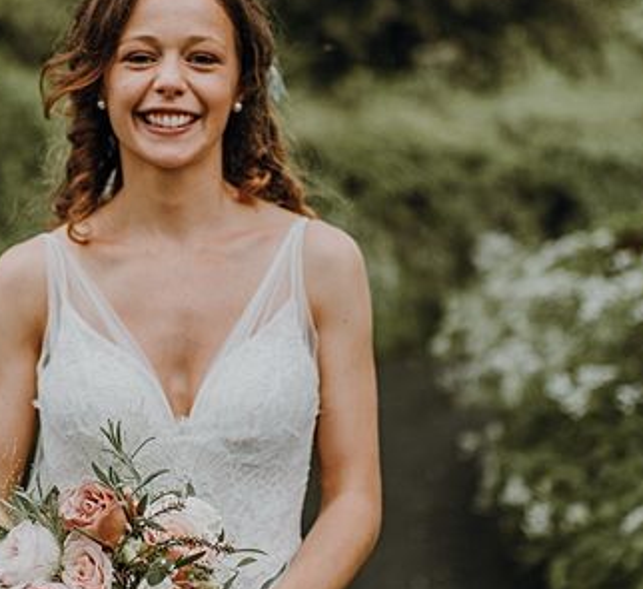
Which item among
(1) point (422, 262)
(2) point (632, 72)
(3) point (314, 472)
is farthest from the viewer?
(2) point (632, 72)

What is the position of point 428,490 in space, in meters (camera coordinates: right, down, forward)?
(0.80, 1.46, 9.95)

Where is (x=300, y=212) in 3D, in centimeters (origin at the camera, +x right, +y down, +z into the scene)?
(-5, -19, 298)

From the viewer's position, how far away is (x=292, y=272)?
8.70ft

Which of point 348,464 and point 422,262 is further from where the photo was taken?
point 422,262

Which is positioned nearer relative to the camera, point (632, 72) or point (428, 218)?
point (428, 218)

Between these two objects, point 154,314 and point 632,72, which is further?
point 632,72

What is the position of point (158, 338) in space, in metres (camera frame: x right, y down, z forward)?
(-0.32, 0.09, 2.60)

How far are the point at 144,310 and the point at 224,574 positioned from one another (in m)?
0.56

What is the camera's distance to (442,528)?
351 inches

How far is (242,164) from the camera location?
297 centimetres

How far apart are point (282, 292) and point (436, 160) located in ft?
53.2

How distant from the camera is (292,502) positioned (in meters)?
2.70

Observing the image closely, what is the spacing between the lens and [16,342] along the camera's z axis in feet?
8.57

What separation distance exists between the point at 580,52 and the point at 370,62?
10.9 feet

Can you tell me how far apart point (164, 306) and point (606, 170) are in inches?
720

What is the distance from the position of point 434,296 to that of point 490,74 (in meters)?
3.98

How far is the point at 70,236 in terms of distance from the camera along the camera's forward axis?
2.69m

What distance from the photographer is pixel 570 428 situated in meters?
8.00

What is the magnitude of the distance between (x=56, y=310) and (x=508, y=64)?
1778 cm

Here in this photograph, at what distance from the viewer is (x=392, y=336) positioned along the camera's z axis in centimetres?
1621

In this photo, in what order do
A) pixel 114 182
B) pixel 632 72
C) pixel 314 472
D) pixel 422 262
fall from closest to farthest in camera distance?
pixel 114 182 → pixel 314 472 → pixel 422 262 → pixel 632 72

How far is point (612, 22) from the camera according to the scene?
19.5 meters
